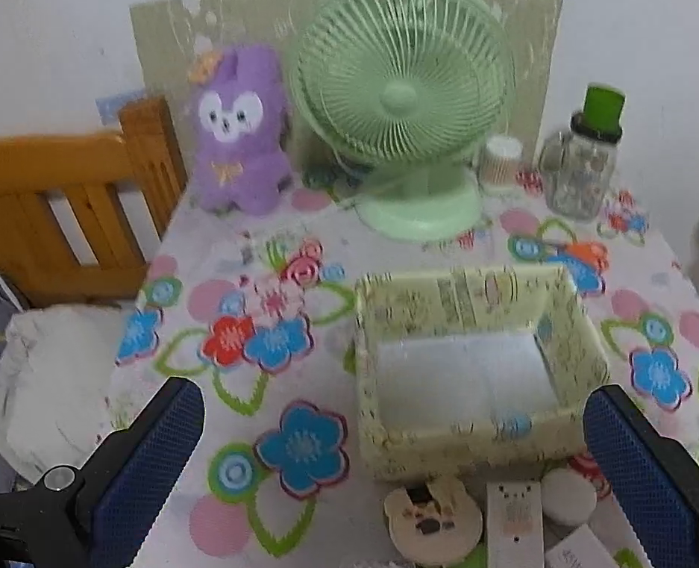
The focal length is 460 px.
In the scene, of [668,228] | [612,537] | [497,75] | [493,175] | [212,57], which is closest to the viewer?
[612,537]

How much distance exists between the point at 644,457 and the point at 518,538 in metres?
0.282

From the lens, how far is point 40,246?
771 mm

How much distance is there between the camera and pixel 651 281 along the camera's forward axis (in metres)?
0.495

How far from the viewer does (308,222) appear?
0.604m

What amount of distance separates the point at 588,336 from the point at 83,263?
0.894m

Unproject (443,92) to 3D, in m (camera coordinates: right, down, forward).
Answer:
(0.083, -0.171, 0.379)

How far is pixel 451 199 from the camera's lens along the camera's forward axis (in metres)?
0.592

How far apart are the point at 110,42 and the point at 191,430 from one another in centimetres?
64.7

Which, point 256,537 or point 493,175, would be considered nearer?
point 256,537

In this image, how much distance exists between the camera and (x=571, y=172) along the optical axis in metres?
0.541

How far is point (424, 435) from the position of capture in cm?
29.2

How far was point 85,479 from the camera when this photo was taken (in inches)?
2.81

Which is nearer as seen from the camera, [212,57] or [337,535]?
[337,535]

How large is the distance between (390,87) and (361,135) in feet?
0.220

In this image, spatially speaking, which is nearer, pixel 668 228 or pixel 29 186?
pixel 29 186

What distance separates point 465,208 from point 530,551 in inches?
16.88

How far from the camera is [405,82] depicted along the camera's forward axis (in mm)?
374

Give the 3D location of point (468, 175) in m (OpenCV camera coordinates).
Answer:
(0.170, -0.155, 0.633)

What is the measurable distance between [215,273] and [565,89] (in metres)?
0.561

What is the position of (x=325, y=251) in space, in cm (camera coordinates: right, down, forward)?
(-2.9, -3.9, 56.4)

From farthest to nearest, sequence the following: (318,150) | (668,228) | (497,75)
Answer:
(668,228) > (318,150) > (497,75)

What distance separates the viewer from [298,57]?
39.5 centimetres
